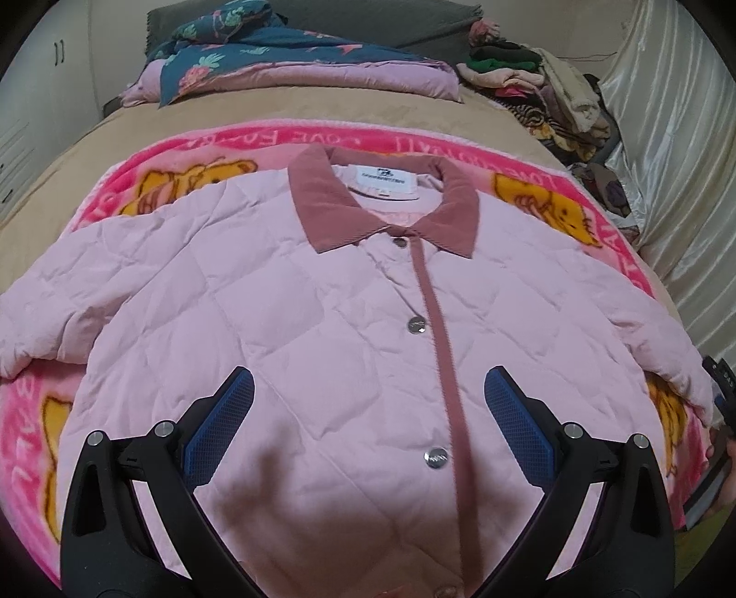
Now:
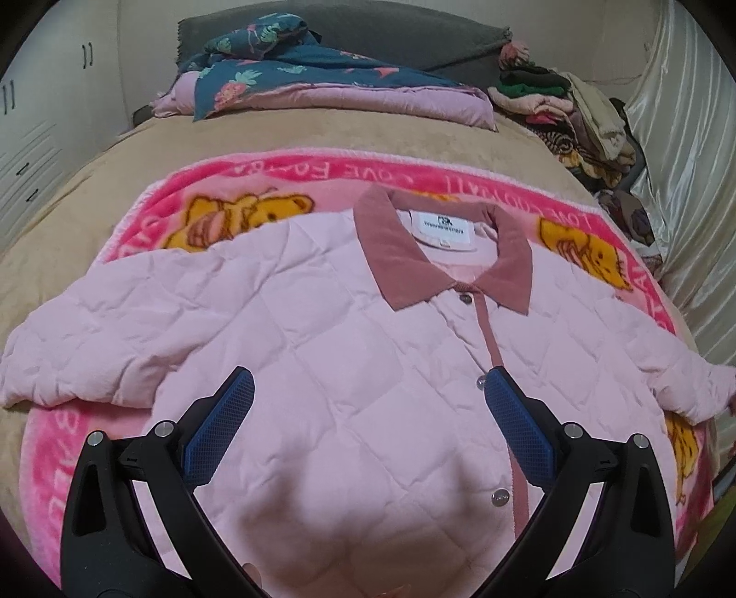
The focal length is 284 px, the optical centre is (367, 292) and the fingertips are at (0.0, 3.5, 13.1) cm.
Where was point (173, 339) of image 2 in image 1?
[108, 291]
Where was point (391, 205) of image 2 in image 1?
[327, 159]
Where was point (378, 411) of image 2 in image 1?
[289, 352]
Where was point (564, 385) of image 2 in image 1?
[517, 333]
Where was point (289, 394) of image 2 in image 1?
[202, 335]
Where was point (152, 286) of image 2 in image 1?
[98, 249]
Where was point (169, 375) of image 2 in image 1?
[104, 327]
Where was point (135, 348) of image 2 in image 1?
[77, 304]
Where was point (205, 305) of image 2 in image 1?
[140, 260]
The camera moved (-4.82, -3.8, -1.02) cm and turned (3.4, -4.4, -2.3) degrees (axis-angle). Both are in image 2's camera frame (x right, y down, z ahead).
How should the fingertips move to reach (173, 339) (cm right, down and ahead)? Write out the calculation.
Match in image 1: (108, 291)
Lens distortion: too large to triangulate
Depth ≈ 19.5 cm
Right of the camera ≈ -16.4 cm
Down from the camera ≈ 3.9 cm
From the fingertips = (right, down, depth) - fingertips = (-16.4, 3.9, 19.5) - (0.0, 3.5, 13.1) = (-16.4, 0.4, 6.4) cm
Would the fingertips close on that exact spot? no
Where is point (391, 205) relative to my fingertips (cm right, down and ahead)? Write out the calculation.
Match in image 1: (327, 159)
Lens distortion: too large to triangulate
Depth ≈ 34.8 cm
Right of the camera ≈ 3.1 cm
Down from the camera ≈ -11.1 cm
From the fingertips = (right, down, depth) - fingertips = (3.1, -11.1, 34.8) - (0.0, 3.5, 13.1) = (3.1, -14.6, 21.7) cm
Would the fingertips close on that exact spot? no
